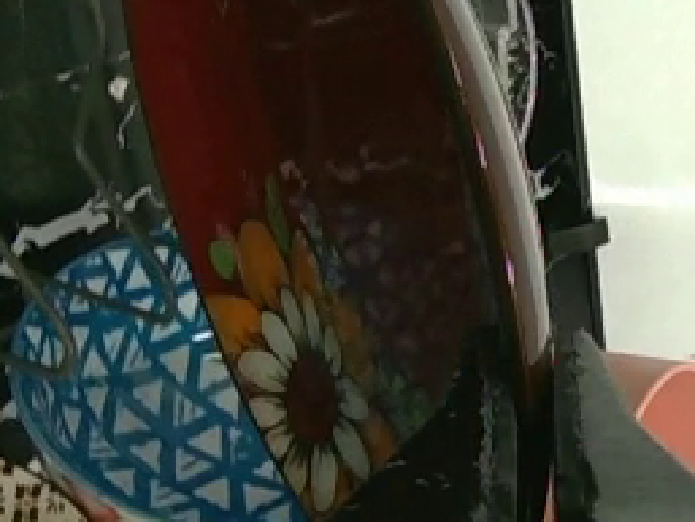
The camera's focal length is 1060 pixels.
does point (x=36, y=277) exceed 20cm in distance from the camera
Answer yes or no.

yes

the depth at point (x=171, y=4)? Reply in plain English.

The depth at point (x=171, y=4) is 20.6cm.

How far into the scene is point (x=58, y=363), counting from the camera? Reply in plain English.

Point (x=58, y=363) is at a depth of 29.2cm.

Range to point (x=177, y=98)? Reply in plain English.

Point (x=177, y=98) lies at roughly 21.6cm from the camera.

